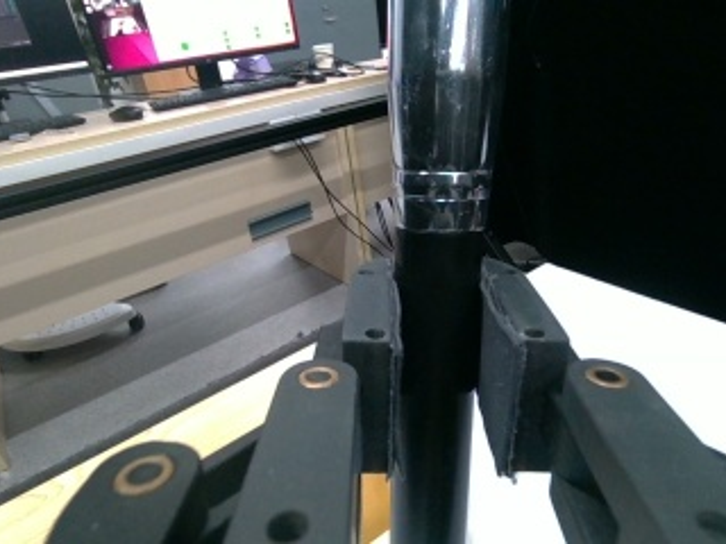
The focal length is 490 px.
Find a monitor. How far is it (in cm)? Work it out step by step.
Position in the image: (155, 35)
Opposite edges: (96, 44), (298, 44)
Size in pixels = 298 - 96 = 202 px
Real size ≈ 59.5 cm
Depth = focal length × real size / size in pixels = 490 × 59.5 / 202 = 144.3 cm
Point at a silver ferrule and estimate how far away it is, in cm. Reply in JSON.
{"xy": [450, 39], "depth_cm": 8.1}
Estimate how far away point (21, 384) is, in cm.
157.4
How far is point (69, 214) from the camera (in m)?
1.157
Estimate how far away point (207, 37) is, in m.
1.514
